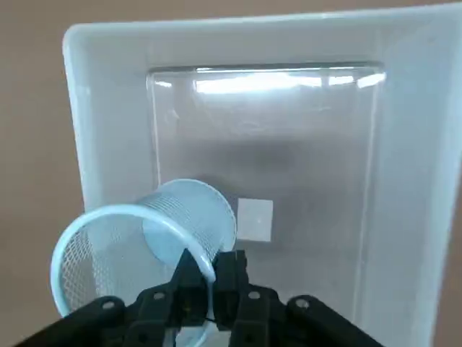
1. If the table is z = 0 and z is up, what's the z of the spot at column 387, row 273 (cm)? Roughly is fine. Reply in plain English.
It's 0 cm up.
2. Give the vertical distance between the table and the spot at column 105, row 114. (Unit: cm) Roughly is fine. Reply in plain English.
It's 7 cm up.
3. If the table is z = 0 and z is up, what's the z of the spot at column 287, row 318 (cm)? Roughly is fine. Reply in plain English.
It's 19 cm up.
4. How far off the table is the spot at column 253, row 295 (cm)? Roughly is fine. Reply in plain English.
Its height is 18 cm.
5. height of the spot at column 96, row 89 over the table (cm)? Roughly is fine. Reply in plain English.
It's 8 cm up.
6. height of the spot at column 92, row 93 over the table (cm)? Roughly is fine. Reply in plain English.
Its height is 8 cm.
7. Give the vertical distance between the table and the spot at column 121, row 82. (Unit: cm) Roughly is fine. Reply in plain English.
Its height is 4 cm.
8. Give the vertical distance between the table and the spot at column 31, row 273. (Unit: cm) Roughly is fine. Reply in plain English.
Its height is 0 cm.
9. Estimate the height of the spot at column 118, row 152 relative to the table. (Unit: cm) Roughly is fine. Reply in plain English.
Its height is 6 cm.
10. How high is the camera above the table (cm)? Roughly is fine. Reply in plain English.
The camera is at 27 cm.
